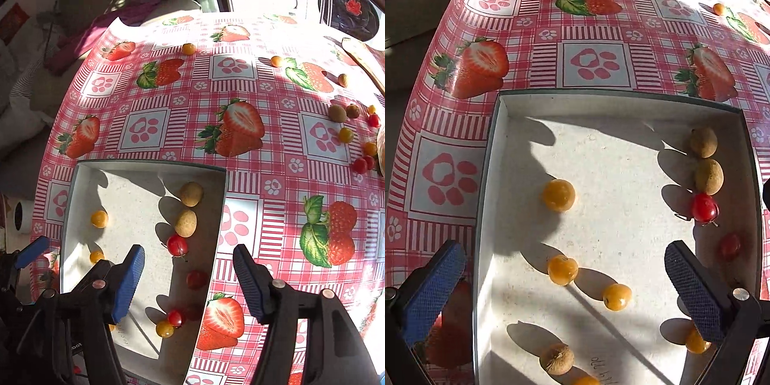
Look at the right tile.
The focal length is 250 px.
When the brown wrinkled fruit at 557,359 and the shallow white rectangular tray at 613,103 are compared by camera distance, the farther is the shallow white rectangular tray.
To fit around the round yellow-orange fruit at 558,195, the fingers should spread 2.5 cm.
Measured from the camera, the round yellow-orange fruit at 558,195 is 17.4 cm away.
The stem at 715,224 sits 17.7 cm from the camera.
